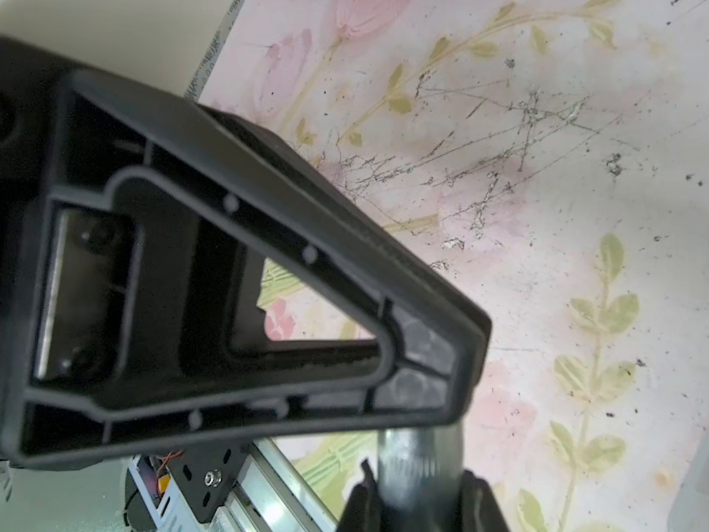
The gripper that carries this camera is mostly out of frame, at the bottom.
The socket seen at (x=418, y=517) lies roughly 0.013 meters from the fingertips.
